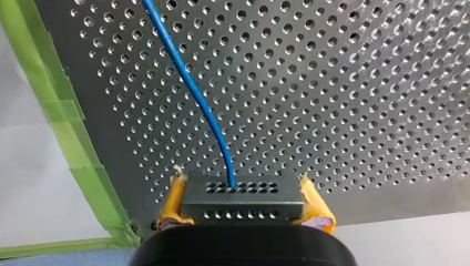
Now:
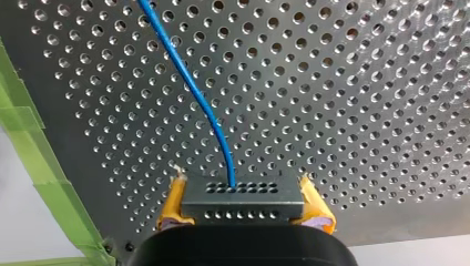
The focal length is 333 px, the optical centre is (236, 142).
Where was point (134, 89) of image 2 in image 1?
[165, 85]
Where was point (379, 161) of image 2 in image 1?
[376, 147]
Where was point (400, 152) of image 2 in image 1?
[395, 139]
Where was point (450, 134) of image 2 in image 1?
[438, 123]
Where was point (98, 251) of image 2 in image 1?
[124, 231]
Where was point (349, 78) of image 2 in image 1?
[351, 75]
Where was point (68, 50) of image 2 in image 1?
[110, 51]
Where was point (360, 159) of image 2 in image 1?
[360, 145]
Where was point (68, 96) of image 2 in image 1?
[107, 91]
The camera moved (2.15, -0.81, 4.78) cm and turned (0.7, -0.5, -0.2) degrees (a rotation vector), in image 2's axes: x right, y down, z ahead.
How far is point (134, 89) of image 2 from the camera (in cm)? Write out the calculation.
Same point in image 1: (165, 85)
Lens distortion: small
With the camera's turn undone = (165, 85) rotated by (-0.7, 0.5, 0.2) degrees = (168, 89)
Shift in x = 168 - 134 = 34 px
Pixels from centre = 168 - 236 = -68 px
Depth = (focal length * move right - pixels from centre * move ahead) / shift = (333 * 2.15 - (-68) * 4.78) / 34 = (715.95 - (-325.04)) / 34 = 1040.99 / 34 = 30.6 cm
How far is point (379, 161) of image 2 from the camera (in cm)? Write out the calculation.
Same point in image 1: (376, 147)
Lens distortion: small
With the camera's turn undone = (376, 147) rotated by (-0.7, 0.5, 0.2) degrees = (379, 152)
Shift in y = 152 - 161 = -9 px, too small to triangulate
Estimated depth ~ 33.6 cm
